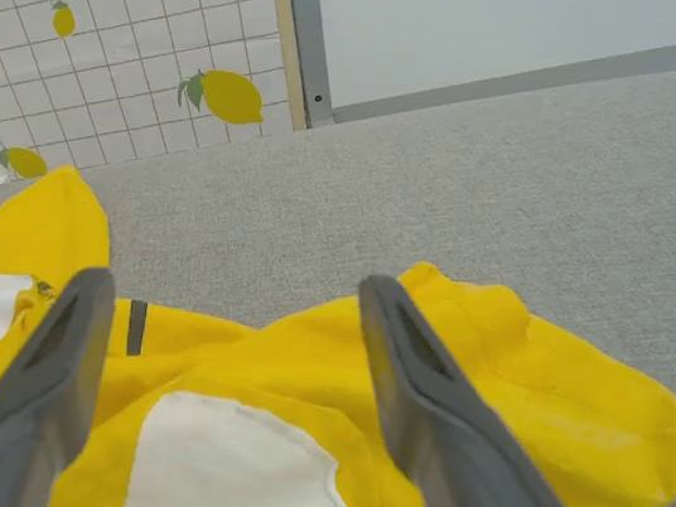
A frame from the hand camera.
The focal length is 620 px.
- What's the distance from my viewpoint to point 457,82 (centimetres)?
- 110.3 centimetres
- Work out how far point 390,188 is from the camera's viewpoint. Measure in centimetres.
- 32.3 centimetres
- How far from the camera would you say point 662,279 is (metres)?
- 0.257 metres
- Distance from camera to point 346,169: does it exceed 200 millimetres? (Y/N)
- Y
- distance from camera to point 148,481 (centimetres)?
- 16.5 centimetres
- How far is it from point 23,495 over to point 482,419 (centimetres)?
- 5.5 centimetres
